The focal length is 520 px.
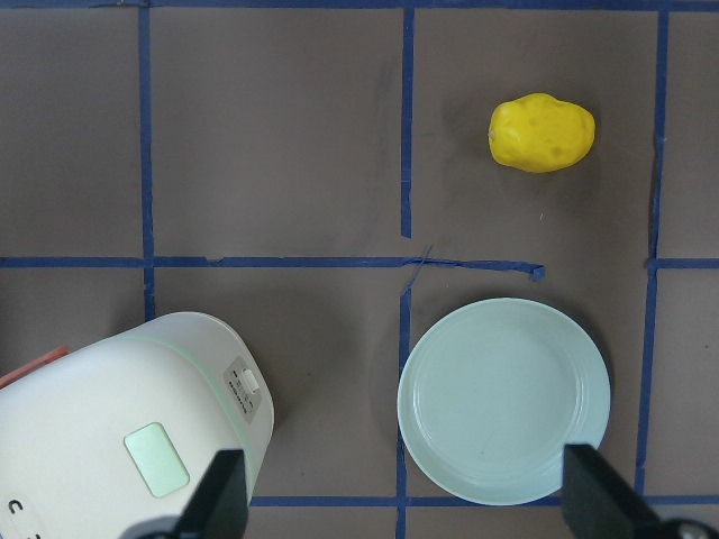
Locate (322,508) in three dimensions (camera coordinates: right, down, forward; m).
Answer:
(-0.043, 0.242, 0.518)

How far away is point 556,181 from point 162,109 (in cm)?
37.5

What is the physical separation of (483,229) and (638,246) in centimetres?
15.0

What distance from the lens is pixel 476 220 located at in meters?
0.494

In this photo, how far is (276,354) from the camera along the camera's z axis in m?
0.504

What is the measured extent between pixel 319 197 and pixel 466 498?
319 millimetres

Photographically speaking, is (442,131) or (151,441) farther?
(442,131)

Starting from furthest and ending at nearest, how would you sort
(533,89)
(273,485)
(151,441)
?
1. (273,485)
2. (533,89)
3. (151,441)

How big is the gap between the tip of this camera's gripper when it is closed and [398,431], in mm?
368

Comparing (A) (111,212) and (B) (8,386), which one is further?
(A) (111,212)

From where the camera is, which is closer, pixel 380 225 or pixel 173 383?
pixel 173 383

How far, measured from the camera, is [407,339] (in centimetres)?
50.4

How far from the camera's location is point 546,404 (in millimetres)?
504

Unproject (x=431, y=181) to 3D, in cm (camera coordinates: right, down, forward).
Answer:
(6.2, -8.0, 49.0)

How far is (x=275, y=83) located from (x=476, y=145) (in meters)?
0.195

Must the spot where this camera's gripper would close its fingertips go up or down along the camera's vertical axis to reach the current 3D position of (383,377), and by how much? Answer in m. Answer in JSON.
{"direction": "down", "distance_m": 0.049}

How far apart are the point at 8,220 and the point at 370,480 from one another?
429mm

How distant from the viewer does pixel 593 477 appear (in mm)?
128

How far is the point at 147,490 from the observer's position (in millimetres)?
323

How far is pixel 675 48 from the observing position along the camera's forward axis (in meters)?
0.480

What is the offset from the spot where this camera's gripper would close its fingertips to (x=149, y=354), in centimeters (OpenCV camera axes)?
(-14.9, -0.3, 17.3)

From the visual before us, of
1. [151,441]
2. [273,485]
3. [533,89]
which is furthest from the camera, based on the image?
[273,485]

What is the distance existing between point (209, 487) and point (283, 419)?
40.1cm

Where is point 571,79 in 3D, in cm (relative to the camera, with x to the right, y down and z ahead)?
(19.0, -17.4, 48.2)

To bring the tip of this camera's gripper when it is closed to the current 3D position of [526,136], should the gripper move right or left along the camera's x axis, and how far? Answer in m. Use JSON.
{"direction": "right", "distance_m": 0.123}

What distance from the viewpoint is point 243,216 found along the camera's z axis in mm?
491

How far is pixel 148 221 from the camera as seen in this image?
1.610ft
